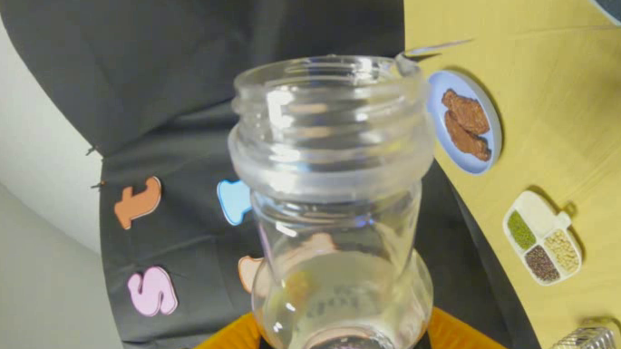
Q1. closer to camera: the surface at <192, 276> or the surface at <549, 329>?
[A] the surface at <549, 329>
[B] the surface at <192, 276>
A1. A

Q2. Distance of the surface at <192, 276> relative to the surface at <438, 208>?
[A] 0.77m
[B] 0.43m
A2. A

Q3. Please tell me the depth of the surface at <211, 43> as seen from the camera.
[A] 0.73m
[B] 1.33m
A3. A

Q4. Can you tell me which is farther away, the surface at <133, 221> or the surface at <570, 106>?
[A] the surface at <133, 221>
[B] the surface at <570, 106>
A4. A

